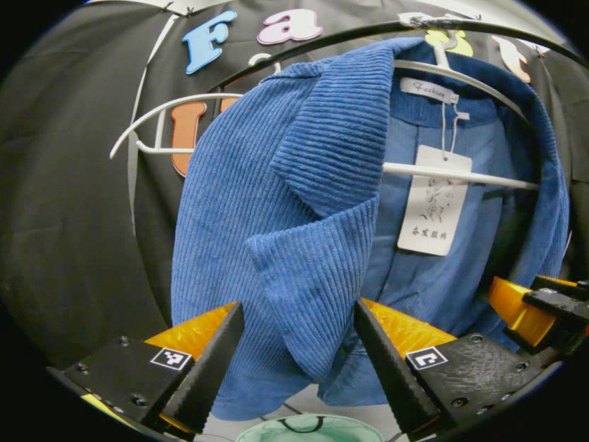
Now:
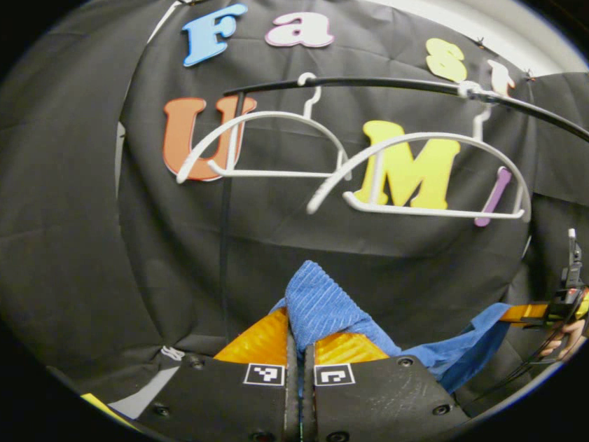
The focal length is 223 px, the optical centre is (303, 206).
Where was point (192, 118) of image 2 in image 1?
[195, 120]
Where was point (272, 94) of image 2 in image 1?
hidden
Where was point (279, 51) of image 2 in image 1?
[272, 49]
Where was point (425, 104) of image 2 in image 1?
hidden
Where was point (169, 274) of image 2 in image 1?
hidden
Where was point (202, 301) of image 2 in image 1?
hidden
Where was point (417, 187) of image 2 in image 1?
hidden
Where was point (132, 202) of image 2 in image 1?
[146, 204]
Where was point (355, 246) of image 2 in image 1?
hidden
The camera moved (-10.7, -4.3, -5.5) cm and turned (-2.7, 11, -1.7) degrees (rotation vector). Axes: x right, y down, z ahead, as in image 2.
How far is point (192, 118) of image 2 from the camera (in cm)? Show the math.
Match in image 1: (195, 120)
Lens distortion: too large to triangulate
Depth by eye ≈ 57.4 cm
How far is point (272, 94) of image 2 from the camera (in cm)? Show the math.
Match in image 1: hidden, so can't triangulate
Depth by eye ≈ 57.4 cm
